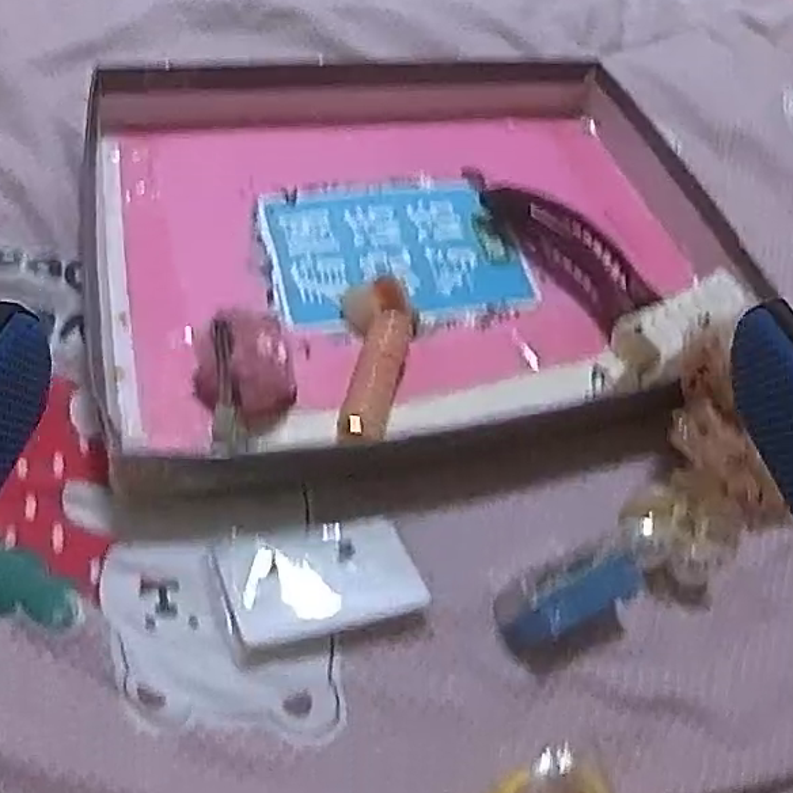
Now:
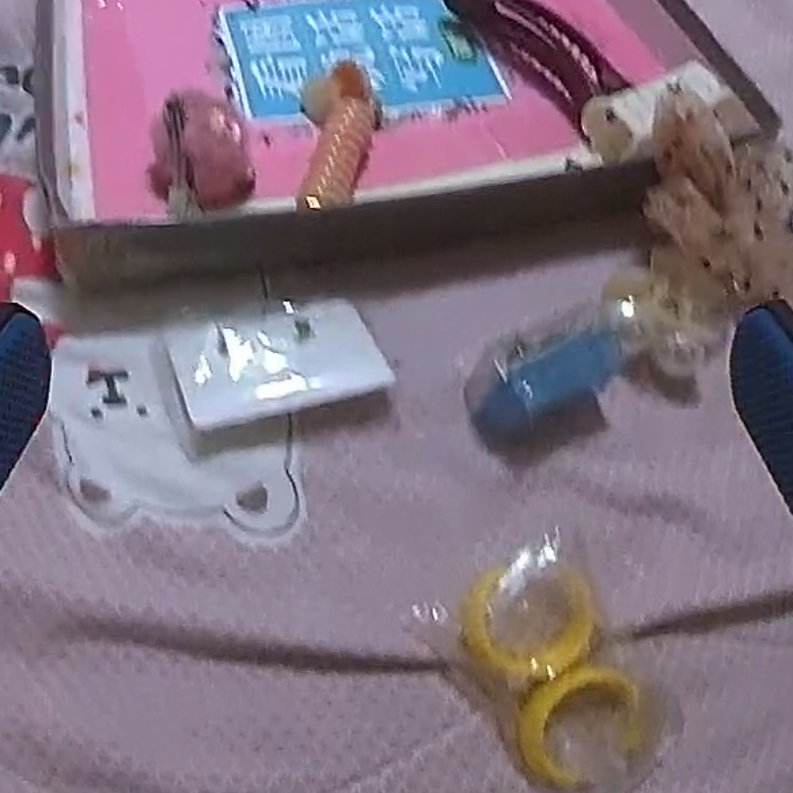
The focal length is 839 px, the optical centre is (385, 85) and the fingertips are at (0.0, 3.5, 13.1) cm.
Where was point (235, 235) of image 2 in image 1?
[280, 460]
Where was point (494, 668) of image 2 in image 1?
out of view
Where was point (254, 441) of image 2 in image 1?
[299, 654]
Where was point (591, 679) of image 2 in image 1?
out of view
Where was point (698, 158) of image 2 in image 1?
[721, 382]
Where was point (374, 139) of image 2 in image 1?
[410, 348]
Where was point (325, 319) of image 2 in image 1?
[366, 539]
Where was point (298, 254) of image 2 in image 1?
[338, 469]
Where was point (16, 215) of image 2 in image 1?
[63, 415]
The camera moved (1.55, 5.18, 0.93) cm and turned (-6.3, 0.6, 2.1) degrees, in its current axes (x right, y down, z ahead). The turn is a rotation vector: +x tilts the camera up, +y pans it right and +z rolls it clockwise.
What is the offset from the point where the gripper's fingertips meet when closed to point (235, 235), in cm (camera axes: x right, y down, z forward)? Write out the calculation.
Same point in image 1: (280, 460)
Lens distortion: too large to triangulate
Depth by eye ~ 26.7 cm
Right of the camera ~ -4.9 cm
Down from the camera ~ 4.9 cm
Offset = (right, down, depth) - fingertips = (-4.9, 4.9, 26.7) - (0.0, 3.5, 13.1) = (-4.9, 1.4, 13.6) cm
Between the fingers? no
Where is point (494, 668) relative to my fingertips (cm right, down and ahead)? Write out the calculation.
Same point in image 1: out of view, so can't triangulate
Depth by eye ~ 18.0 cm
Right of the camera ~ 2.9 cm
Down from the camera ~ 15.3 cm
Offset = (right, down, depth) - fingertips = (2.9, 15.3, 18.0) - (0.0, 3.5, 13.1) = (2.9, 11.8, 4.9) cm
Between the fingers? no
